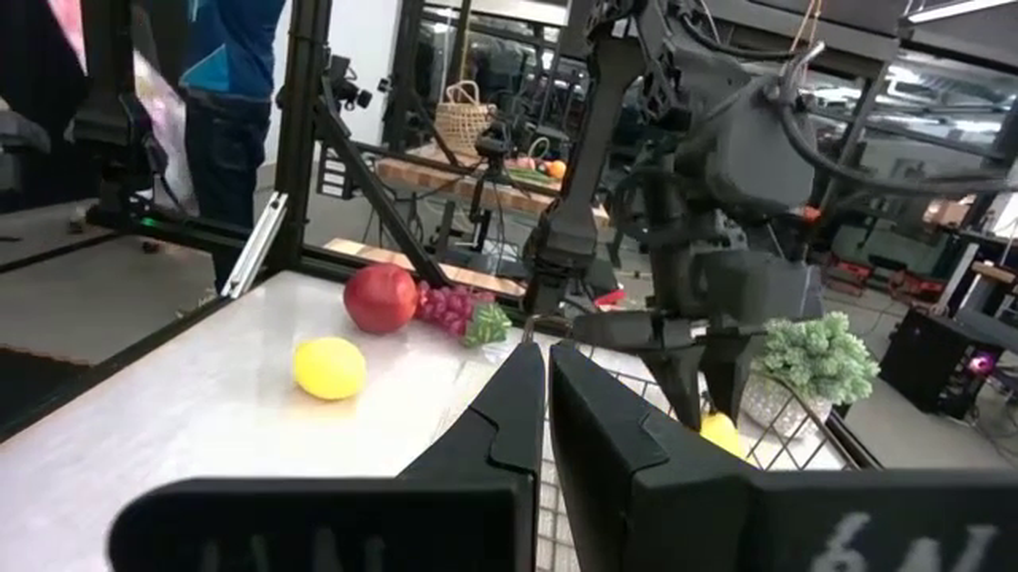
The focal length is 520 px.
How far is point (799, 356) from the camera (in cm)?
53.2
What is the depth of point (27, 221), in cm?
261.3
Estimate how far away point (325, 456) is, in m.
0.394
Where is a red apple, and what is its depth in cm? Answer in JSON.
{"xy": [379, 294], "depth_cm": 56.0}
